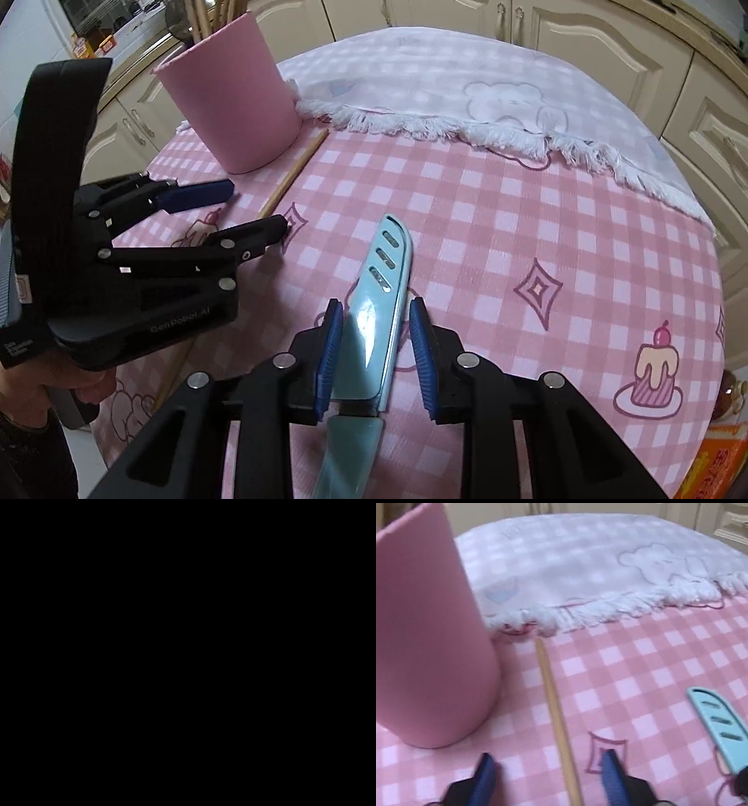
Measured from the camera, the closer of the spot at pixel column 564, row 734 and the spot at pixel column 443, row 574 is the spot at pixel column 443, row 574.
Out of the spot at pixel column 665, row 505 and the spot at pixel column 596, row 767, closest to the camera is the spot at pixel column 596, row 767.
Along the camera's viewing axis, the spot at pixel column 523, row 780 is 116 mm out.
The camera sees the spot at pixel column 607, row 618 at a depth of 178 mm.
Seen from the camera, the spot at pixel column 529, row 588 lies at a depth of 199 mm.
